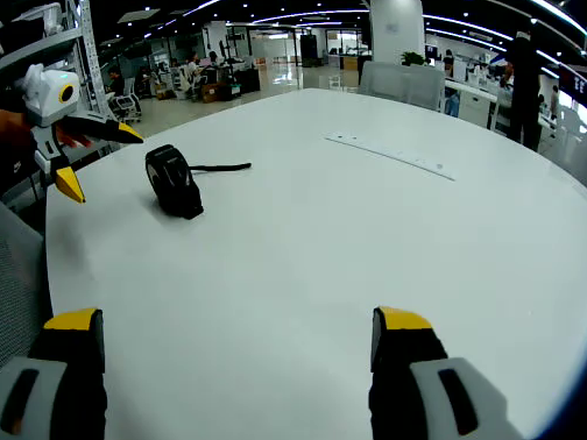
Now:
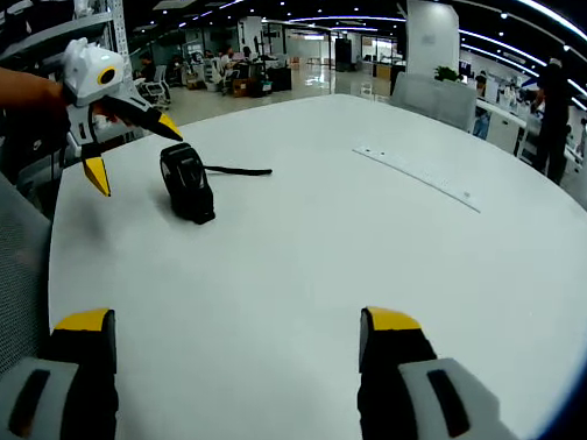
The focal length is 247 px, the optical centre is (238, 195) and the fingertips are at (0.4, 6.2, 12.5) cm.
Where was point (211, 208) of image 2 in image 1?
[199, 203]
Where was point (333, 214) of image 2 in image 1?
[316, 197]
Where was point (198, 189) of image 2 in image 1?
[185, 186]
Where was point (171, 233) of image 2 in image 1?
[163, 231]
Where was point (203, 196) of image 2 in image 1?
[190, 192]
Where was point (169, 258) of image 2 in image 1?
[161, 257]
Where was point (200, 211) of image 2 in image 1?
[189, 206]
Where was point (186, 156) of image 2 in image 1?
[171, 156]
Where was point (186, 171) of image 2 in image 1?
[173, 170]
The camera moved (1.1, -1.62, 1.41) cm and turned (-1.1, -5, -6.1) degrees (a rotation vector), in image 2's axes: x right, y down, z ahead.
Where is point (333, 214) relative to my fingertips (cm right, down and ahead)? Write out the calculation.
In image 1: (316, 197)
Lens distortion: too large to triangulate
Depth ≈ 31.0 cm
Right of the camera ≈ 12.6 cm
Down from the camera ≈ 2.5 cm
Offset = (right, down, depth) − fingertips = (12.6, 2.5, 31.0) − (0.4, 6.2, 12.5) = (12.2, -3.7, 18.5) cm
Would the fingertips close on that exact spot? no
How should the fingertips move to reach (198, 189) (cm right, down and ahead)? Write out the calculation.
In image 1: (185, 186)
Lens distortion: small
With the camera's turn undone = (185, 186) rotated by (1.1, 5, 6.1) degrees = (209, 177)
Parallax in y = 177 − 189 = -12 px
Pixels from centre = 177 − 195 = -18 px
Depth = (focal length × move down − pixels from centre × move ahead) ÷ parallax = (247 × (-1.62) − (-18) × 1.41) ÷ (-12) = (-400.14 − (-25.38)) ÷ (-12) = -374.76 ÷ (-12) = 31.2 cm
Right of the camera ≈ -5.2 cm
Down from the camera ≈ -0.8 cm
Offset = (right, down, depth) − fingertips = (-5.2, -0.8, 31.2) − (0.4, 6.2, 12.5) = (-5.6, -7.0, 18.7) cm
Would the fingertips close on that exact spot? no
